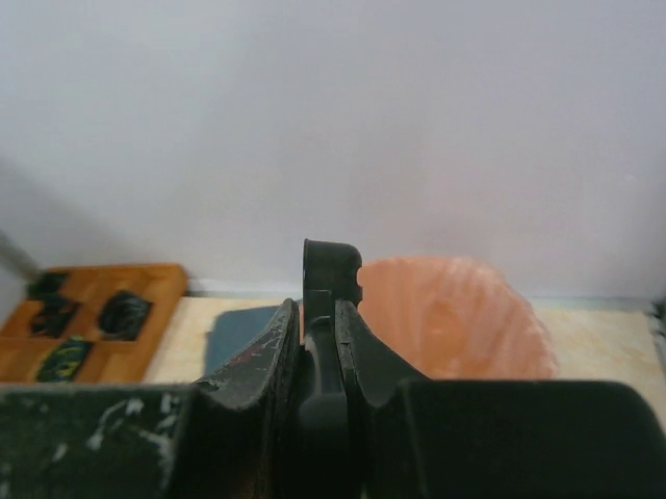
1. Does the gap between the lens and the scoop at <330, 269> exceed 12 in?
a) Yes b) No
b
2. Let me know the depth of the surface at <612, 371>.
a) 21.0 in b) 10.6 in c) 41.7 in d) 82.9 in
a
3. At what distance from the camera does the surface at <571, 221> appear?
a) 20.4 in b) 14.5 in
a
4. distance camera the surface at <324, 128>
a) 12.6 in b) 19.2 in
b
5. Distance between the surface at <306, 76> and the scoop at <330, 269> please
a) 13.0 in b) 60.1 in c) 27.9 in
a
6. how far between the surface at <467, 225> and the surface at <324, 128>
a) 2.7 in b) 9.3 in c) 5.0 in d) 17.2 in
b
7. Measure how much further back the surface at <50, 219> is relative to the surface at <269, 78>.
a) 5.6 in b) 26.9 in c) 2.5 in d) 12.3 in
d
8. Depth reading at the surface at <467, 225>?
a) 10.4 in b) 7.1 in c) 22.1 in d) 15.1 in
c
